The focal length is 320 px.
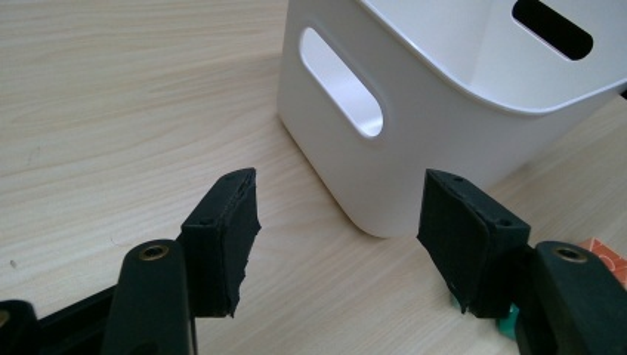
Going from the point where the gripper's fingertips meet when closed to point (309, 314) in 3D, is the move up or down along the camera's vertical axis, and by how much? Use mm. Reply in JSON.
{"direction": "down", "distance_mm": 82}

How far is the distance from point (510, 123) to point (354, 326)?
153mm

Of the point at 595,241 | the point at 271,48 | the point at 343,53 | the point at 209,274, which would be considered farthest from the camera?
the point at 271,48

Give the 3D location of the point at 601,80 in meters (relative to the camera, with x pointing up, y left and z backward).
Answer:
(0.083, -0.249, -0.274)

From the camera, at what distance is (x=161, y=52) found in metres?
0.32

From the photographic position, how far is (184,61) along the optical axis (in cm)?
31.5

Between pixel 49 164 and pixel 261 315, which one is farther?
pixel 49 164

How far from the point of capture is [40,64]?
276 millimetres

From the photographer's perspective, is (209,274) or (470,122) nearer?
(209,274)

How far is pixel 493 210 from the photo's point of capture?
75mm

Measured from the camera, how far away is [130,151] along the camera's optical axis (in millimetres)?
246

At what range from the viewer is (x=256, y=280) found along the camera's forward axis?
0.21 metres

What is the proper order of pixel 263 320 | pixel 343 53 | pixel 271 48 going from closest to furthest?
pixel 343 53 < pixel 263 320 < pixel 271 48

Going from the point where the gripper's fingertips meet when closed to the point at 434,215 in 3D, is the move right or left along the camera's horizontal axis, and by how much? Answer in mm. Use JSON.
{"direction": "right", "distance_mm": 25}

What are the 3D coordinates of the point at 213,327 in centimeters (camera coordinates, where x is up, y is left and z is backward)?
(-9.0, 5.9, -19.0)

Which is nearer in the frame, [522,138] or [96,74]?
[522,138]

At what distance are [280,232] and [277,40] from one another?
237 mm

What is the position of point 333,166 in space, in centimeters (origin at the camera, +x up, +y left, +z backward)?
(0.7, -1.5, -22.9)

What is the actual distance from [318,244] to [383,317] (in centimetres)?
6.6

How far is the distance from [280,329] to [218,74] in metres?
0.24

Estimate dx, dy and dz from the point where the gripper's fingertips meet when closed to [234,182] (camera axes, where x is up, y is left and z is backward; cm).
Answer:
(0.5, 3.2, 2.4)

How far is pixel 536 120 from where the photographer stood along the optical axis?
12.9 centimetres

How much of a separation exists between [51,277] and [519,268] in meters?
0.23

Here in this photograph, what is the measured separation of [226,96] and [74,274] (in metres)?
0.18

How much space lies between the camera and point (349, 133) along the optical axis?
0.20 metres

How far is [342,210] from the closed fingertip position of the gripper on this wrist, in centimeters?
14.5

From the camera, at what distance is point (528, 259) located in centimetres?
6.8
